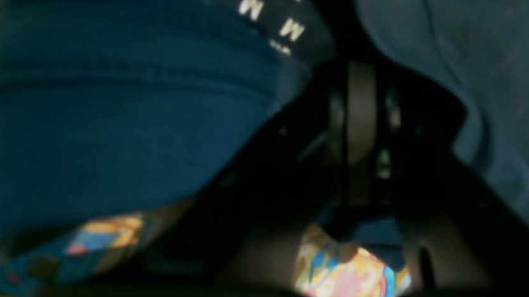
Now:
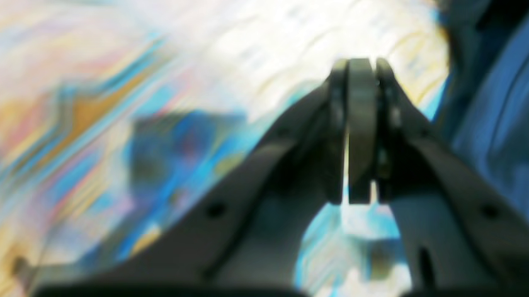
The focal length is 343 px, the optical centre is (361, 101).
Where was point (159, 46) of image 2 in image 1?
out of view
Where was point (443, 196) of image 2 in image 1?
on the gripper
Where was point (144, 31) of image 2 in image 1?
out of view
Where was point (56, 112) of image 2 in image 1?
out of view
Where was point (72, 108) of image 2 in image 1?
out of view
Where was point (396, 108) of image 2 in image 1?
on the gripper
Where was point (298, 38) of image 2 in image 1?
out of view
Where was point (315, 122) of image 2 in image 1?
on the gripper
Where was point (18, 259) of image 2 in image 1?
out of view
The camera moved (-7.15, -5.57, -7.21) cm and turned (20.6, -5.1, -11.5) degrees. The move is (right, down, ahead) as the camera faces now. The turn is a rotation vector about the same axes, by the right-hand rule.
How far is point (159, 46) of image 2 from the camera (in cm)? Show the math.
In image 1: out of view, so can't triangulate
Estimated depth ≈ 13.5 cm
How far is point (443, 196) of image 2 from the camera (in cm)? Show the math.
In image 1: it moves with the camera, so can't triangulate
Estimated depth ≈ 6.9 cm
